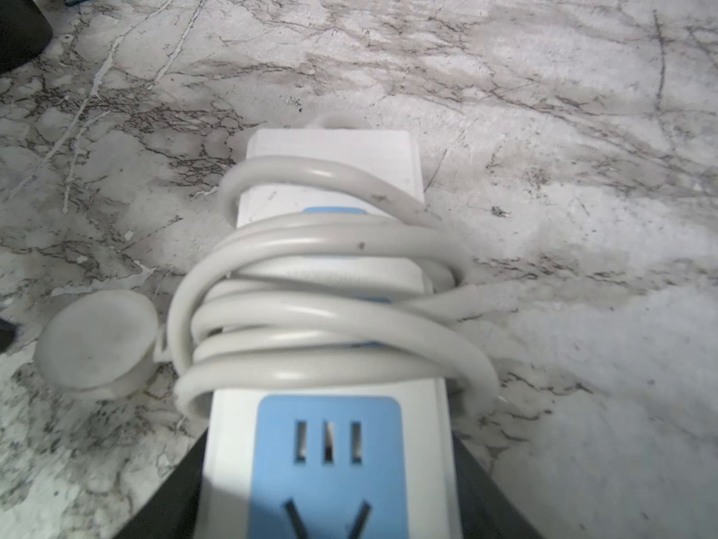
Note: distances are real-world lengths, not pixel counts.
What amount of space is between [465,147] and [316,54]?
0.130 meters

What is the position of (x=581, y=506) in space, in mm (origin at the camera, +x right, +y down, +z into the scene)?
(71, 71, 107)

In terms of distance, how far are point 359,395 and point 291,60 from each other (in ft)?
0.746

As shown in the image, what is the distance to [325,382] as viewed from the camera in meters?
0.062

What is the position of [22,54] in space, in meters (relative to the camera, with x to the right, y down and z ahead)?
(-0.258, -0.153, 0.200)

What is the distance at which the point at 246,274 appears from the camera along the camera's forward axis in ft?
0.231

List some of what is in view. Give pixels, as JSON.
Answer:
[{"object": "plug", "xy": [95, 341]}, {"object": "cord", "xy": [306, 317]}, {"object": "power strip", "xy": [374, 149]}]

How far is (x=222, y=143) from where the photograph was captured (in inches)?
6.91

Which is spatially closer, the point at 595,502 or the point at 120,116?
the point at 595,502

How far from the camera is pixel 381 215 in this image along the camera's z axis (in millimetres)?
73

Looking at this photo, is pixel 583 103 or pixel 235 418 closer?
pixel 235 418

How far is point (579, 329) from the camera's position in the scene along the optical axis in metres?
0.132

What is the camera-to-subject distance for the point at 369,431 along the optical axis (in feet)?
0.210

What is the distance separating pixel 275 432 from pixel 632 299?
0.152 metres

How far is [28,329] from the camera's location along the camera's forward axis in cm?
12.4

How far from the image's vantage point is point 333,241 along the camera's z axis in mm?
67

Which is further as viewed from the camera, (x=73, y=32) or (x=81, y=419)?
(x=73, y=32)

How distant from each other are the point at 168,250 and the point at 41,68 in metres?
0.216
